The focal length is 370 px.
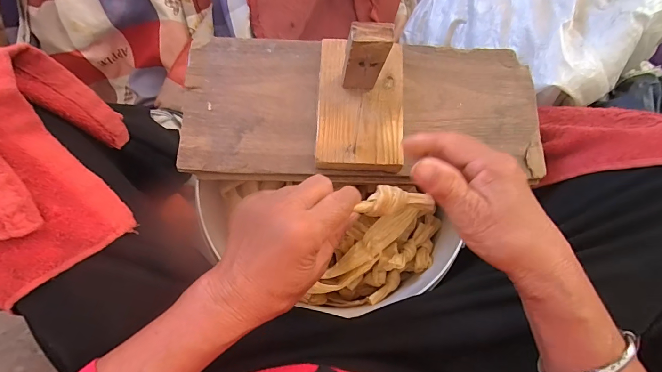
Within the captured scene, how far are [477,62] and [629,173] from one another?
18.8 centimetres

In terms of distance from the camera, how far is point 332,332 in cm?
34.9

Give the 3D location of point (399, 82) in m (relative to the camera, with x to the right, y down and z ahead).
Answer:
(0.073, -0.110, 0.394)

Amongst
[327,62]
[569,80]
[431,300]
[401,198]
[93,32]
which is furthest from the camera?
[93,32]

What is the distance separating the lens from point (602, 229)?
1.077 ft

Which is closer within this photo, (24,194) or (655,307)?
(24,194)

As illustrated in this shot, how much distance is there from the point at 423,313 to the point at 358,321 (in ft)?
0.205

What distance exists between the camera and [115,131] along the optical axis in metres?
0.367

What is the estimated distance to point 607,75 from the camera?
491 mm

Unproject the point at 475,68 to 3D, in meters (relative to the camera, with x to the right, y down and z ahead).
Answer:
(0.166, -0.135, 0.423)

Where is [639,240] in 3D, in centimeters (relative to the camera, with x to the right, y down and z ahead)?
(26.9, 4.8, 32.2)

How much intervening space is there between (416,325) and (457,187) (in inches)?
6.35

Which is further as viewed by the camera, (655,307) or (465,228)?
(655,307)

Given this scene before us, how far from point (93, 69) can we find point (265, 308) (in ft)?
1.963

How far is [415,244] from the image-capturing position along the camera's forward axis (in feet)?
1.476

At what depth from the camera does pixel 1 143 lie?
262mm

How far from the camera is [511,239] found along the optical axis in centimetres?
24.2

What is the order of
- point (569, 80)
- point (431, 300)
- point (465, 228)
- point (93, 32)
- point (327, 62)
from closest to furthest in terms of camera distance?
point (465, 228) → point (431, 300) → point (327, 62) → point (569, 80) → point (93, 32)

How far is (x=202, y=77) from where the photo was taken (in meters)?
0.405

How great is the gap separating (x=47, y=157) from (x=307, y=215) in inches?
8.14

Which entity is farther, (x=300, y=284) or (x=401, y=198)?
(x=401, y=198)

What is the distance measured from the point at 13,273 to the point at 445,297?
35.2cm

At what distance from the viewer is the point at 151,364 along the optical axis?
0.241 m
